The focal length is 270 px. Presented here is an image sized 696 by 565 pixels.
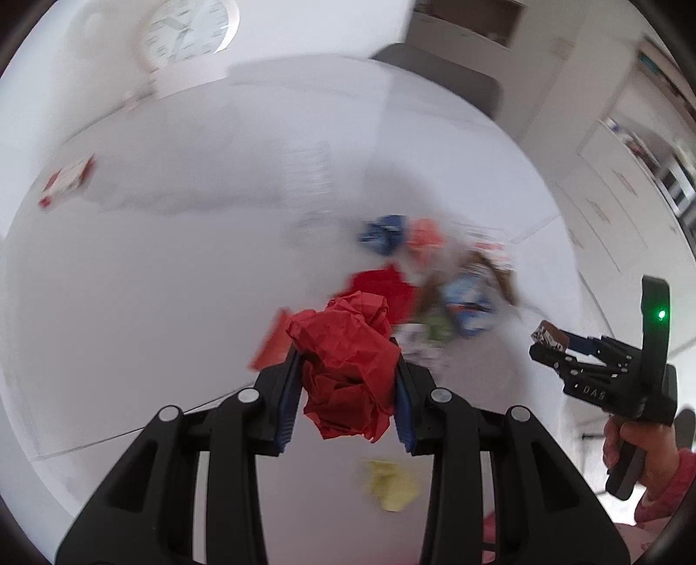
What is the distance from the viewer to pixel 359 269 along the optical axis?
264 millimetres

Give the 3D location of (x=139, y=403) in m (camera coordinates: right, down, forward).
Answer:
(-0.181, 0.107, 0.168)

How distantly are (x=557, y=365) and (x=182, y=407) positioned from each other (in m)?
0.332

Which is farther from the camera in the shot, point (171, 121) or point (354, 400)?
point (171, 121)

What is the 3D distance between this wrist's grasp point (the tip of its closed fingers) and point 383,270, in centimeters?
10.8

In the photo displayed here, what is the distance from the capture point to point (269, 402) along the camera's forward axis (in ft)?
0.245

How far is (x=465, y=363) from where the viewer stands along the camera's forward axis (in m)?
0.232

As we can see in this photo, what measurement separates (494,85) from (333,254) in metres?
0.861

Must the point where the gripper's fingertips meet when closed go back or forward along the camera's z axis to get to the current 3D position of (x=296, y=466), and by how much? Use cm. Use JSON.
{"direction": "forward", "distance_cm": 4.2}

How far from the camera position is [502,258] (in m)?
0.303

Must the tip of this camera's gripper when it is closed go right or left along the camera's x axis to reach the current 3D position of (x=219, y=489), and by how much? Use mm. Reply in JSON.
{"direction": "left", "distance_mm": 26}

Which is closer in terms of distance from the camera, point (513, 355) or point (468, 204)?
point (513, 355)

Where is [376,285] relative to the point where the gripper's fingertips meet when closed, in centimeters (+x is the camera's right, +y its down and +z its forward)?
(2.6, -3.3, 8.2)

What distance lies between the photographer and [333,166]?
334 millimetres

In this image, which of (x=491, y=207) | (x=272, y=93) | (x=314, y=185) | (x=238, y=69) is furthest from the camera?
(x=238, y=69)

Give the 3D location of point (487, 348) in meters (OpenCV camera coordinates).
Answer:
(0.148, 0.067, 0.243)

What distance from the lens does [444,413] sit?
0.067 m

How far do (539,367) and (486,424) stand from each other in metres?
0.259

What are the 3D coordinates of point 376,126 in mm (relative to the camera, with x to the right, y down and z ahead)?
(57, -273, 408)

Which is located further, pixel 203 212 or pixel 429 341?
pixel 203 212

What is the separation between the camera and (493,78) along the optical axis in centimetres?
59.7

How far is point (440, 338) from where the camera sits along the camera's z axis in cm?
19.9

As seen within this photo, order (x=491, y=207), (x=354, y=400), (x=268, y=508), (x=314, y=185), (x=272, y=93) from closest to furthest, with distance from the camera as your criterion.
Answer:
1. (x=354, y=400)
2. (x=268, y=508)
3. (x=314, y=185)
4. (x=491, y=207)
5. (x=272, y=93)

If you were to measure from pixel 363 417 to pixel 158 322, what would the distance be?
215mm

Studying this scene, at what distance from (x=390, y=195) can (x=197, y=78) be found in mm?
584

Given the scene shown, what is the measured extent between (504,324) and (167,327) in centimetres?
34.5

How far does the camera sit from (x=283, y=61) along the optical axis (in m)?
0.561
